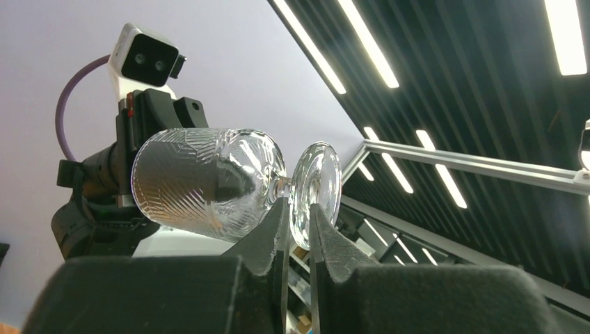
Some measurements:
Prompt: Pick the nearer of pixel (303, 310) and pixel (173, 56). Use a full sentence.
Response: Checking pixel (303, 310) against pixel (173, 56), the one with less depth is pixel (173, 56).

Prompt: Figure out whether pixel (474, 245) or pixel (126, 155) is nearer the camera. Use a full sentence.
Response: Out of pixel (126, 155) and pixel (474, 245), closest to the camera is pixel (126, 155).

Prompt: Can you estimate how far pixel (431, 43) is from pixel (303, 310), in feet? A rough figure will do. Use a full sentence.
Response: Going straight from pixel (303, 310) to pixel (431, 43) covers 14 ft.

